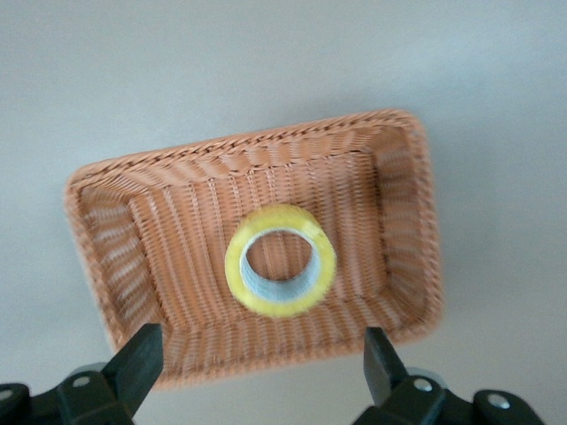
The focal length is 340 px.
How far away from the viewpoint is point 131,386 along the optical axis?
121 mm

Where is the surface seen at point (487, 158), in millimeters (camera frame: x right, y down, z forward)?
(233, -66, 394)

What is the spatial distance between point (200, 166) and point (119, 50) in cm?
14.5

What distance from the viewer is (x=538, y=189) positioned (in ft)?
1.33

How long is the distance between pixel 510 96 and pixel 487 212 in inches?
5.19

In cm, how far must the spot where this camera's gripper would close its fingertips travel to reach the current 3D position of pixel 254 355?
23.1

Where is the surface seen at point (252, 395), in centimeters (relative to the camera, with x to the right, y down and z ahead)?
(-4.4, 23.2, 44.1)

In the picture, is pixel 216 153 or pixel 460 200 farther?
pixel 460 200

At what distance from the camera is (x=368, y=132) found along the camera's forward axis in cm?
33.7

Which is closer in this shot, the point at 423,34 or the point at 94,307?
the point at 423,34

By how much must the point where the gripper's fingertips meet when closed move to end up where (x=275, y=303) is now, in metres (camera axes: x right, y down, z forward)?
(-0.001, 0.029, 0.197)

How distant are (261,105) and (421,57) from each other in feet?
0.59

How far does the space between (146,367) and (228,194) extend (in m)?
0.26

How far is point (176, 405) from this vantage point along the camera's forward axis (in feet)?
1.43

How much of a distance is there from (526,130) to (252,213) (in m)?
0.33

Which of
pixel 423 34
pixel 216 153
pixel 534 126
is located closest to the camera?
pixel 216 153

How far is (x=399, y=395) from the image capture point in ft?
0.33

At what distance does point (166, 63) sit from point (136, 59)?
30 mm

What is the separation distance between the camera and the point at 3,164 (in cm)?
36.0

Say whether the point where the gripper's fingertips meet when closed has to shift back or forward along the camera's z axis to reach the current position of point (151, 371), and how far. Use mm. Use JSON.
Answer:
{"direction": "back", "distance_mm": 27}

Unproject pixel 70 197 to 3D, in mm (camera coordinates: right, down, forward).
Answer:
(-199, -17, 314)

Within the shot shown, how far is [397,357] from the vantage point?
124 millimetres

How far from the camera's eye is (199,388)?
0.43 meters

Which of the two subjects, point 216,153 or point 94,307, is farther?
point 94,307

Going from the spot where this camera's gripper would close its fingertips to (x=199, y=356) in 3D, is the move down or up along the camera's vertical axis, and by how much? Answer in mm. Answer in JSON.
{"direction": "down", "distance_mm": 95}

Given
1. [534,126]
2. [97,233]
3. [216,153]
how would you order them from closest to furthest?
[216,153] → [97,233] → [534,126]

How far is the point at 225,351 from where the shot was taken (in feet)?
1.26
